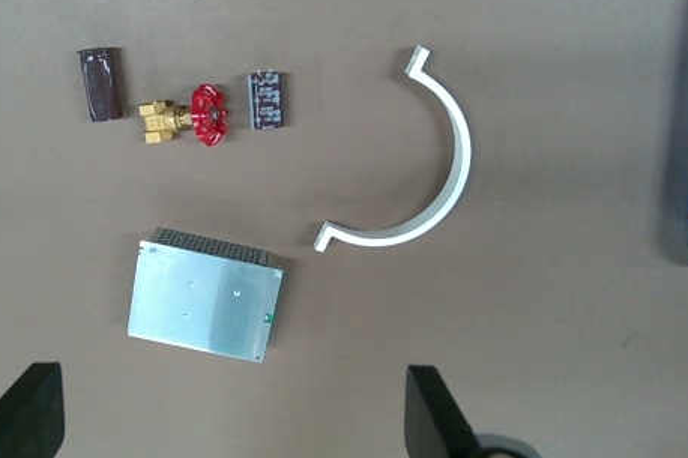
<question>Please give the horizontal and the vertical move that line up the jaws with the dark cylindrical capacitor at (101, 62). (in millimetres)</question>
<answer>I'd say 133 mm to the left and 130 mm up.</answer>
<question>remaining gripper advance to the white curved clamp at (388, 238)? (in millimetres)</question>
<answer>Approx. 354 mm.</answer>
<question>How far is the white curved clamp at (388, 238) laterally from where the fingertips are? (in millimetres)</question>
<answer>It's 114 mm to the right.</answer>
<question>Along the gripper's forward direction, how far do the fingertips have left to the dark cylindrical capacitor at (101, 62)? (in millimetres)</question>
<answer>Around 340 mm forward.</answer>
